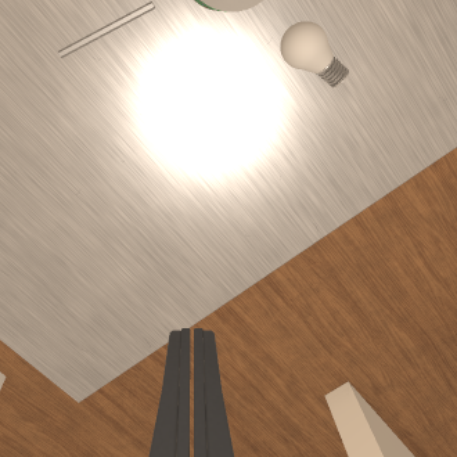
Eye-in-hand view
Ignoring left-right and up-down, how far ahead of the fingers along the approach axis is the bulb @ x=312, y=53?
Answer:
23.0 centimetres forward.
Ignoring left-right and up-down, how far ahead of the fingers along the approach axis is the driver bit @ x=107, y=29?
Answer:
25.1 centimetres forward.
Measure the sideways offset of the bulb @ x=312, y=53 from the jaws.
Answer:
From here, 8.0 centimetres to the right.
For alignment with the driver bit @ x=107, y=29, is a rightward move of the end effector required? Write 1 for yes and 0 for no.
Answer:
0
